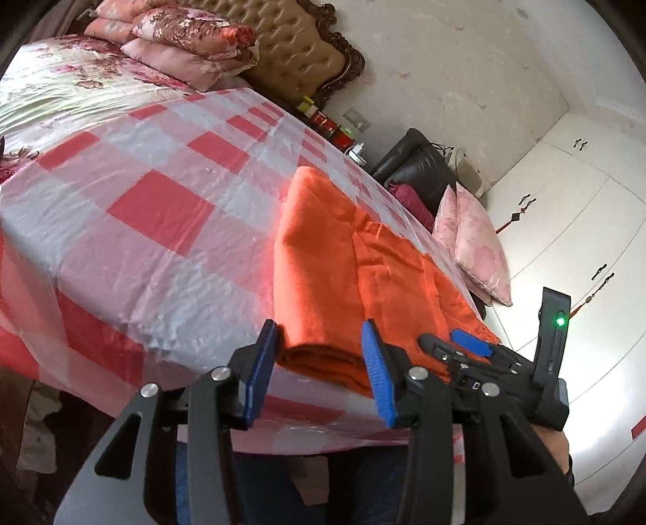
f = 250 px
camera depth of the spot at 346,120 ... 1425 millimeters
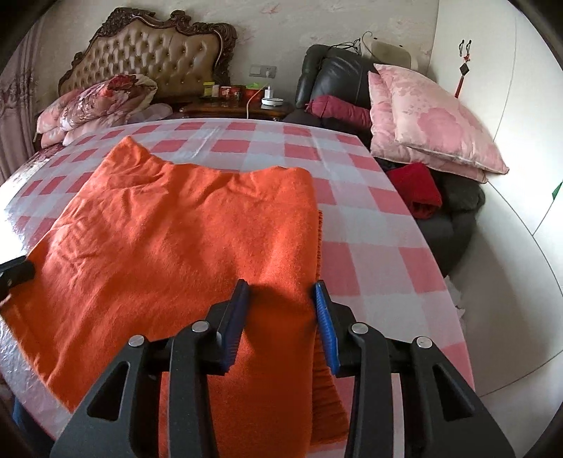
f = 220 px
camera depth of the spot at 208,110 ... 946 millimeters
